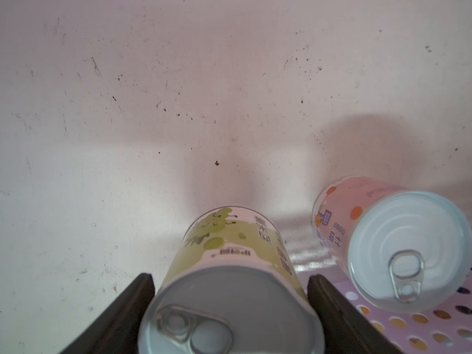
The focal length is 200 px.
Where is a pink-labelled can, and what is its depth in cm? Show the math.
Pixel: (391, 242)
Endpoints: (376, 307), (403, 188)
Size in the image = √((403 - 376)² + (307 - 188)²) = 122 px
True size ≈ 7.4 cm
Distance = focal length · true size / size in the image = 200 · 7.4 / 122 = 12.1 cm
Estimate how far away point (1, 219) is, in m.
0.194
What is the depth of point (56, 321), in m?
0.206
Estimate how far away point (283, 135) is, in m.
0.175
